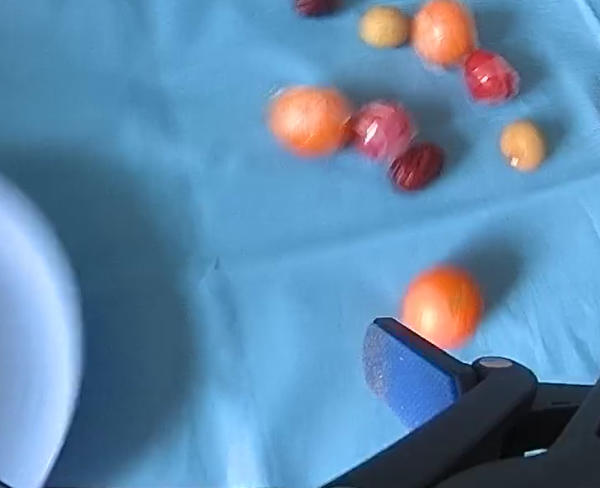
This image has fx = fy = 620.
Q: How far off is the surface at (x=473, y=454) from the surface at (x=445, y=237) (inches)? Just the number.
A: 9.3
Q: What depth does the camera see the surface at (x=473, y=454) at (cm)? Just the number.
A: 8.1
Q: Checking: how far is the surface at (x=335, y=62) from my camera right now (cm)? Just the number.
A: 33.8
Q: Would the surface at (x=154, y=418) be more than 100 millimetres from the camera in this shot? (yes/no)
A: Yes
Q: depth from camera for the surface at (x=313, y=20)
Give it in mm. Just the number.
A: 347
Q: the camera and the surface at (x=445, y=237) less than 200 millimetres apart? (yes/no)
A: No
